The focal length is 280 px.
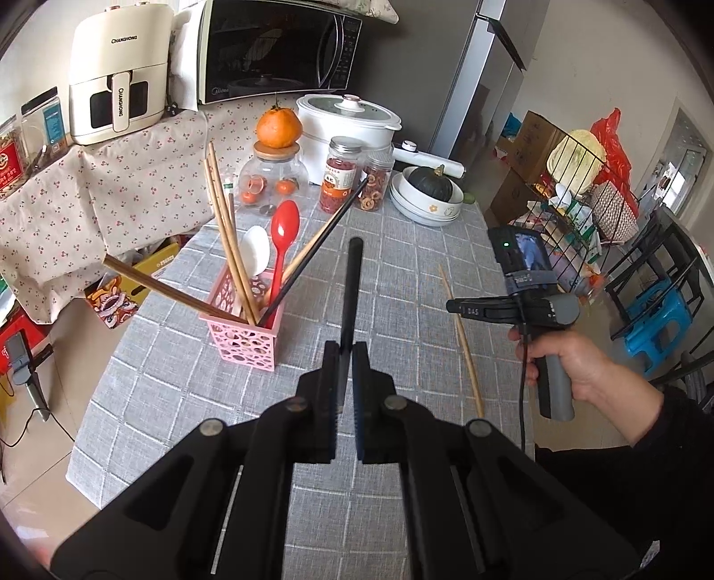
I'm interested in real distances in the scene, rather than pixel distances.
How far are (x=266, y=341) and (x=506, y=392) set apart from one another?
35.5 centimetres

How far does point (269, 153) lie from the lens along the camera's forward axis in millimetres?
411

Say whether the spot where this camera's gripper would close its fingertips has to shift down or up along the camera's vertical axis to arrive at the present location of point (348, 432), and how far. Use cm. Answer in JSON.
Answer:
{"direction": "down", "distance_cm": 13.8}

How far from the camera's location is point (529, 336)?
220mm

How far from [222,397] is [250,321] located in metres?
0.100

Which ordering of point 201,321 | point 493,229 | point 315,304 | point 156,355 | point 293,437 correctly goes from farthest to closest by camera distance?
point 315,304
point 201,321
point 156,355
point 493,229
point 293,437

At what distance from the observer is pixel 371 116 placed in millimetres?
508

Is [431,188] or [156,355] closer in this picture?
[156,355]

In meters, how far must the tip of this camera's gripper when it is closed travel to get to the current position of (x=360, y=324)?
0.253

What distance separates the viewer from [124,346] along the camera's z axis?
0.887ft

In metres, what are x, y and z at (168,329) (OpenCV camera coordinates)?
(-0.235, 0.064, 0.307)

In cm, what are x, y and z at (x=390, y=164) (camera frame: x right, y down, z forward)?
(8.9, -22.5, 49.3)

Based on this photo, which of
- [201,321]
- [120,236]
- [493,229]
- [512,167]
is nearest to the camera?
[493,229]

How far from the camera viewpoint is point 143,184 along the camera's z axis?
460 millimetres

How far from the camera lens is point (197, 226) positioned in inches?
23.96

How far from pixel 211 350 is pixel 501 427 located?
0.410 m

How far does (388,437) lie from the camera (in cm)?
7.1

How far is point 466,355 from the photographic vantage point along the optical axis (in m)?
0.379

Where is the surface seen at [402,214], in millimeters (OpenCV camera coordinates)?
(129, -147, 588)

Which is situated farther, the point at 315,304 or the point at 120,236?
the point at 120,236

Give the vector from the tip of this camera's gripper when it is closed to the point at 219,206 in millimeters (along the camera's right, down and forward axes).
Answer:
(-117, -105, 102)

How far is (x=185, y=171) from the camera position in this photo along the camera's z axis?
0.529m

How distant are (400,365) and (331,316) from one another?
11.8 cm

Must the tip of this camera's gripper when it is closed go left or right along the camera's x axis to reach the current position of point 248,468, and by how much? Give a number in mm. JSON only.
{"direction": "left", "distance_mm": 23}

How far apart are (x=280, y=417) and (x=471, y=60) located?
909 millimetres

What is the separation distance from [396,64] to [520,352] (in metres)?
0.893

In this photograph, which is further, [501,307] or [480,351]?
[480,351]
